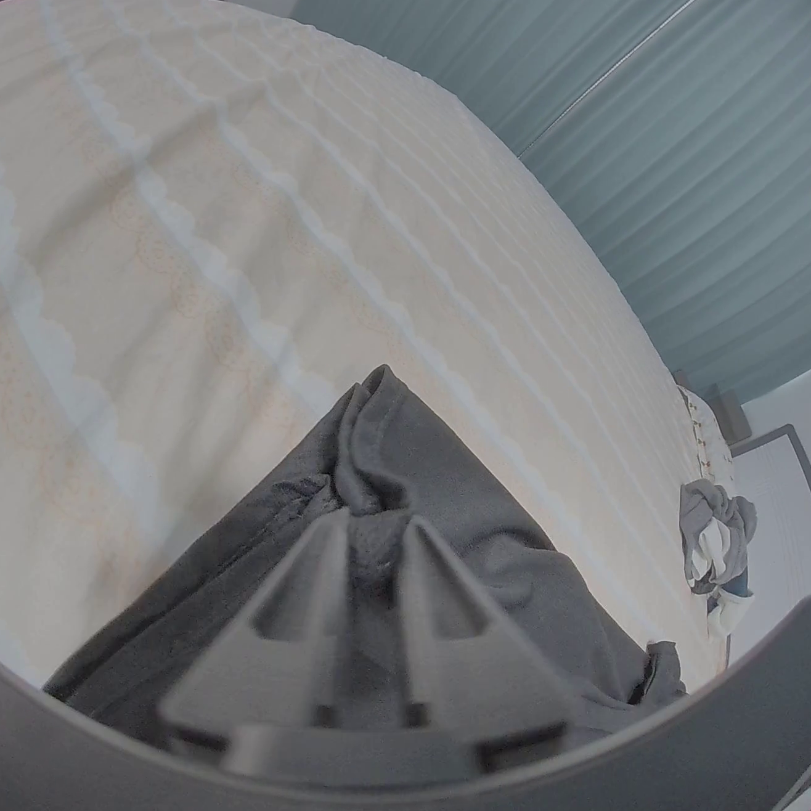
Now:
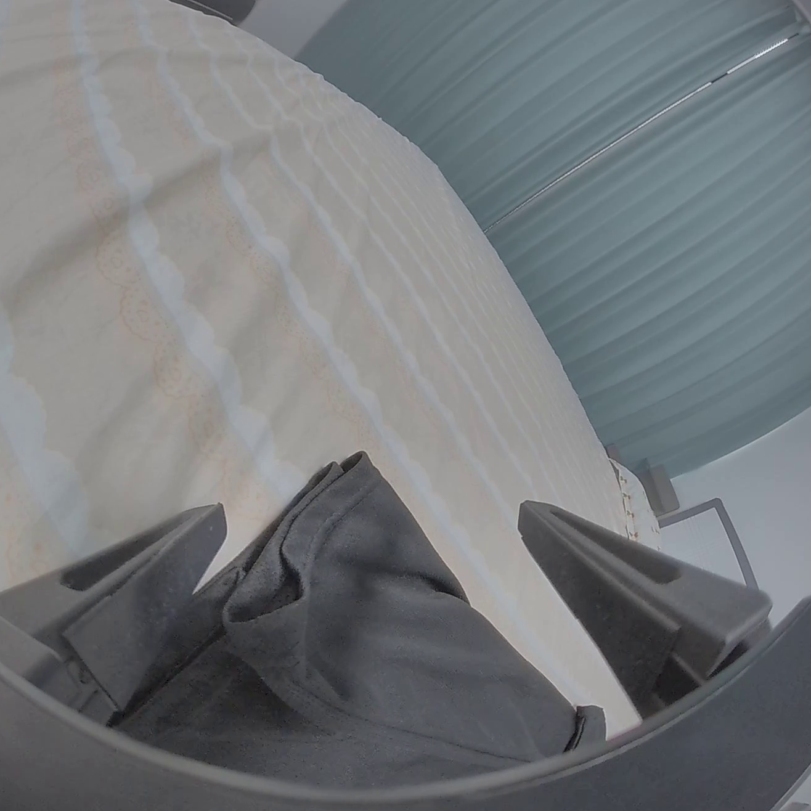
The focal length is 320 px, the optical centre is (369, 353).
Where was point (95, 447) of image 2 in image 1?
[120, 368]
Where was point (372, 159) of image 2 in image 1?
[380, 93]
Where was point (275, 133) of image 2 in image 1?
[271, 82]
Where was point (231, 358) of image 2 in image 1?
[247, 280]
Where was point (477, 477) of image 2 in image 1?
[528, 392]
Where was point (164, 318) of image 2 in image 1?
[178, 252]
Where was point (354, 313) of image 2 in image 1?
[374, 232]
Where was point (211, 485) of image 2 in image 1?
[234, 394]
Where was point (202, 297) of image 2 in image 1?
[213, 231]
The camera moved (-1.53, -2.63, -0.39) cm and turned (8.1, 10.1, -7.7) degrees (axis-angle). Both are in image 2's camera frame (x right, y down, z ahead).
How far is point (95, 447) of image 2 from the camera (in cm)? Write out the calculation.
Same point in image 1: (120, 368)
Lens distortion: too large to triangulate
Estimated depth ≈ 8.3 cm
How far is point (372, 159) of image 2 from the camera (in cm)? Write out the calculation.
Same point in image 1: (380, 93)
Lens distortion: too large to triangulate
Estimated depth ≈ 47.8 cm
